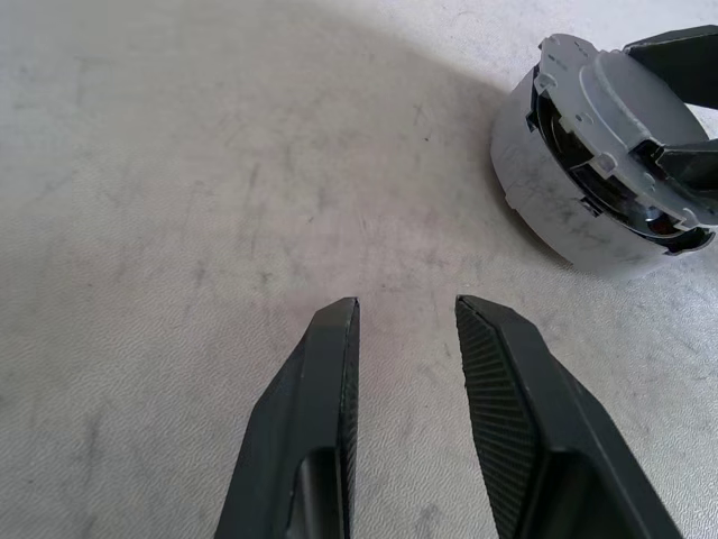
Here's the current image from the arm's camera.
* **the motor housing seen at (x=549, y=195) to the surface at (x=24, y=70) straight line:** 161 mm.
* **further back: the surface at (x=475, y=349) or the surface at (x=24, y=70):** The surface at (x=24, y=70).
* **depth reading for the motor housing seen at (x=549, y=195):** 144 mm.
